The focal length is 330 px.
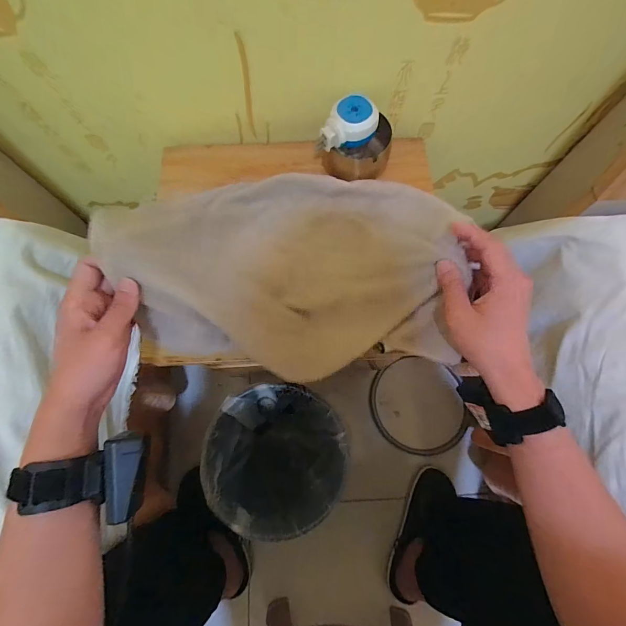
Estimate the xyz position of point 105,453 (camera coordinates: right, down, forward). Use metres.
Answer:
(-0.173, 0.117, 0.275)

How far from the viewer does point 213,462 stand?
565mm

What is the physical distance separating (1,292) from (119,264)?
0.895 feet

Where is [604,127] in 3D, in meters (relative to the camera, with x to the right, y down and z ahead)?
(0.431, -0.275, 0.487)

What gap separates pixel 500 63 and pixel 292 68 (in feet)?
0.977

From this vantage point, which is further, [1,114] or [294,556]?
[294,556]

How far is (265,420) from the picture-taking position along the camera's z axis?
0.626 metres

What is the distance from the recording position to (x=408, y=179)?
51.5 centimetres

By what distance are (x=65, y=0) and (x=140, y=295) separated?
13.12 inches

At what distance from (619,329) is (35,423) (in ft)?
2.111

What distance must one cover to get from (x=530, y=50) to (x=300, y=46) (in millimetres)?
313

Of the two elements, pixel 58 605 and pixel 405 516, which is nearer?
pixel 58 605

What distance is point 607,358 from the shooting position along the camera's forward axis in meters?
0.434

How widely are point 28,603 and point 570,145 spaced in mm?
845

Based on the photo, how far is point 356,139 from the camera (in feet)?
1.392

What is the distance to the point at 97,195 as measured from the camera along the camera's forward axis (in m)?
0.644

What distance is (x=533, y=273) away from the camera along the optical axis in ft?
1.778

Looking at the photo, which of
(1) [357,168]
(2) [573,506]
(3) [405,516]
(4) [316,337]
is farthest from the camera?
(3) [405,516]

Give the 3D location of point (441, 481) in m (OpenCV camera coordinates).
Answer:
(0.296, 0.388, 0.758)

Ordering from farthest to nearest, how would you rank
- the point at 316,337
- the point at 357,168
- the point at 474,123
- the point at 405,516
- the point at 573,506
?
the point at 405,516 → the point at 474,123 → the point at 357,168 → the point at 316,337 → the point at 573,506

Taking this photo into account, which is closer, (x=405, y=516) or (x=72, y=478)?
(x=72, y=478)

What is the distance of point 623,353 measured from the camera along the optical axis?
16.64 inches

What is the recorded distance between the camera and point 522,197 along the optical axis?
0.668 metres
